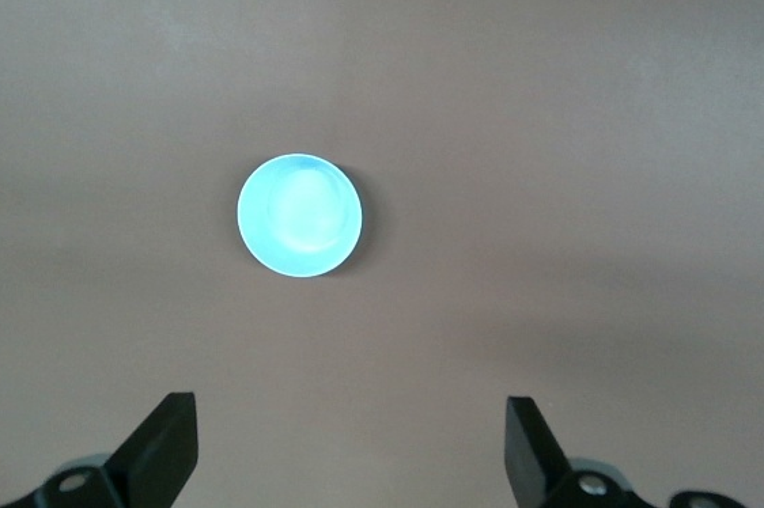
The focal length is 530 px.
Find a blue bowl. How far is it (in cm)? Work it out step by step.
Location: (298, 208)
Edges: (238, 215), (360, 215)
Size in the image = 360 - 238 = 122 px
True size ≈ 11.9 cm
Depth = focal length × true size / size in the image = 530 × 11.9 / 122 = 51.7 cm
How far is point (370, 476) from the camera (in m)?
0.59
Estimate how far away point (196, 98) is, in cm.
52.9
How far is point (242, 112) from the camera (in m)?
0.53
